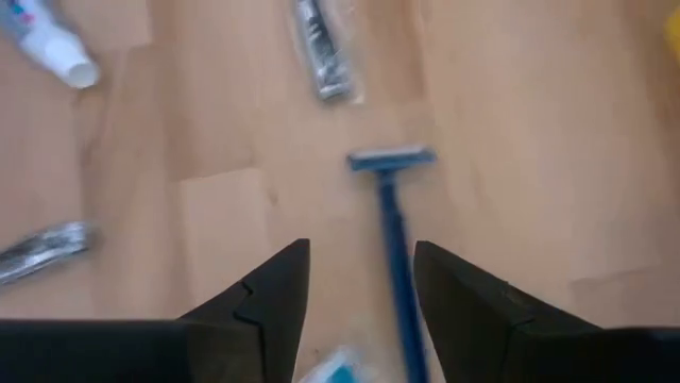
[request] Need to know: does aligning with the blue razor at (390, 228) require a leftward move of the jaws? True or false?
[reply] false
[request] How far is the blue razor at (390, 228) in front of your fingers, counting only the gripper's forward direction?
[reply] 5.4 cm
